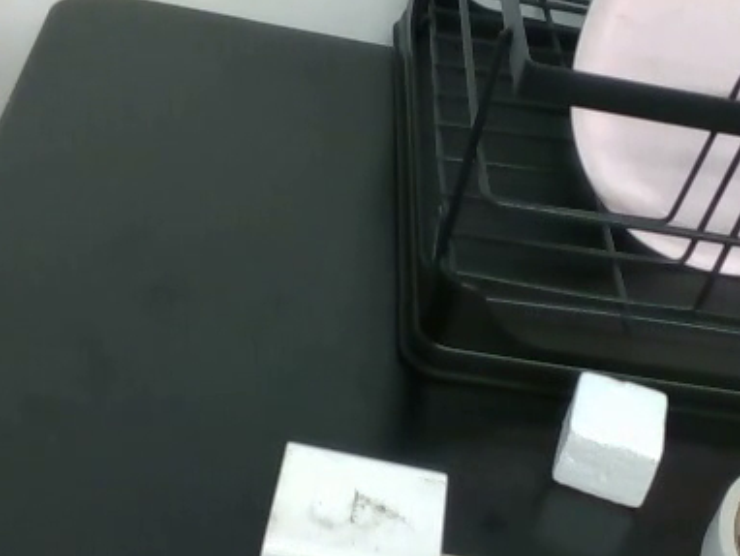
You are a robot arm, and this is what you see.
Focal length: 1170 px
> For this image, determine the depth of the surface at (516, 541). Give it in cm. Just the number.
39.6
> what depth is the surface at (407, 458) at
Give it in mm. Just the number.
419
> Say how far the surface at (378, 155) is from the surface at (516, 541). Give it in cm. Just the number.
24.7
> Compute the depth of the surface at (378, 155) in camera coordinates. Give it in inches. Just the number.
23.0
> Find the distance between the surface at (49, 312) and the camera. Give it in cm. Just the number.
44.9
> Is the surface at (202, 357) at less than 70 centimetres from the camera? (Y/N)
Y
